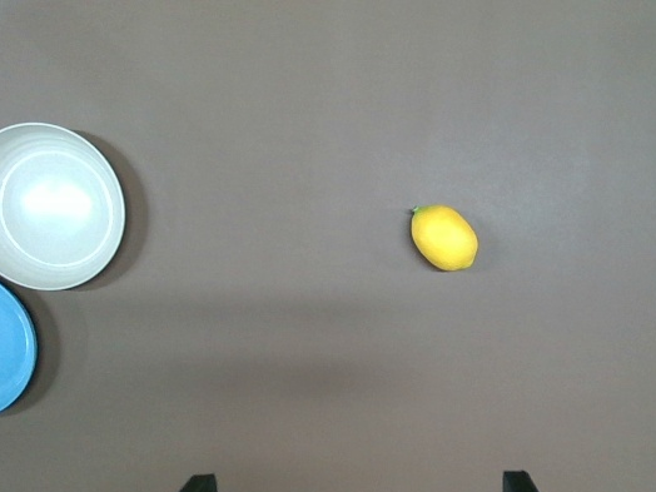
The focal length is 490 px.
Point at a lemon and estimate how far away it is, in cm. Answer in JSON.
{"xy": [445, 237], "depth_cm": 55.6}
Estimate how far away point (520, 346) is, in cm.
61.5
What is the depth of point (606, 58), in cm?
57.1
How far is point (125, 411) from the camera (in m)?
0.63
